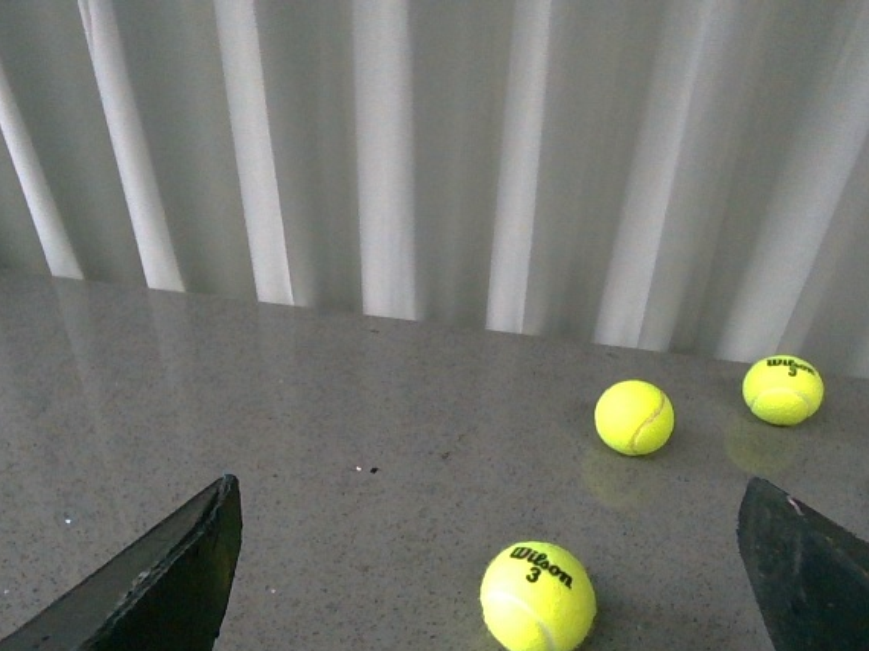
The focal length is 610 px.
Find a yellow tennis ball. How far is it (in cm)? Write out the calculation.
Position in the image: (537, 598)
Endpoints: (480, 600), (596, 600)
Apparent size = 596 - 480 = 116 px
True size: about 6.8 cm
Depth = focal length * true size / apparent size = 610 * 6.8 / 116 = 35.8 cm
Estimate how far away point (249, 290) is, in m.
0.786
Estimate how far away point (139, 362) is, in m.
0.655
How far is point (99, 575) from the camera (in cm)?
7.3
